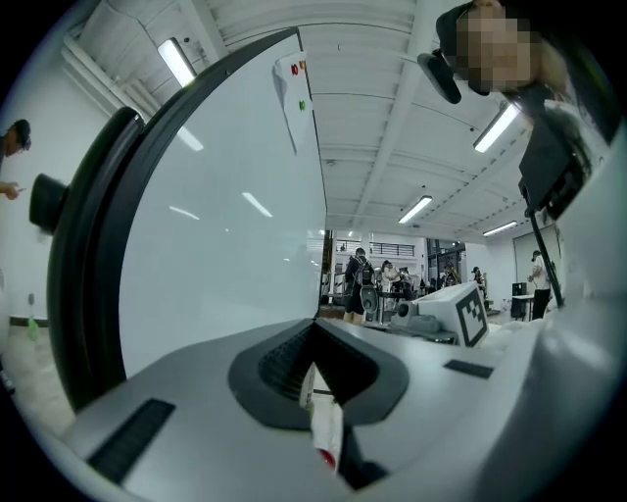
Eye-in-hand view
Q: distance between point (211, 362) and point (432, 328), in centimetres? It's about 18.0 centimetres.
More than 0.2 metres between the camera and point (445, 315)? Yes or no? no
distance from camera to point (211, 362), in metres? Roughly 0.049 metres.
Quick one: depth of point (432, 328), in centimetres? Roughly 11.4 centimetres from the viewpoint.
